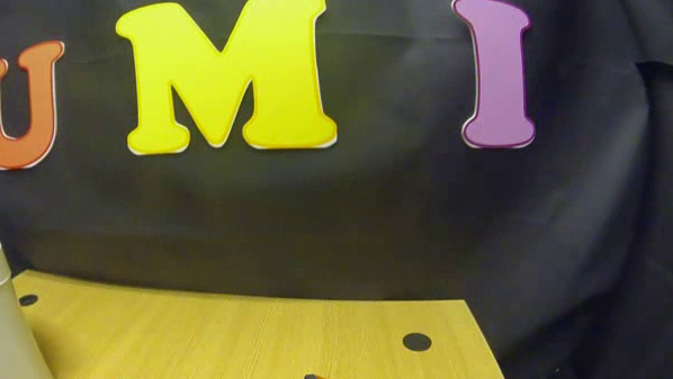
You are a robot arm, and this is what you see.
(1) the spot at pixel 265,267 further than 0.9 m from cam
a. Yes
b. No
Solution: b.
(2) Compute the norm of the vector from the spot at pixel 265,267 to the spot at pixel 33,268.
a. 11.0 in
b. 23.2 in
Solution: b.
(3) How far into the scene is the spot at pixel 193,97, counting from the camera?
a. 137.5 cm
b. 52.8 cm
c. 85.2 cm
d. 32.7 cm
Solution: b.
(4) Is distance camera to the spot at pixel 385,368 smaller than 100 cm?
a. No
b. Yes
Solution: b.
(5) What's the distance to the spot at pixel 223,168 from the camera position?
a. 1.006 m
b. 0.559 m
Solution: b.
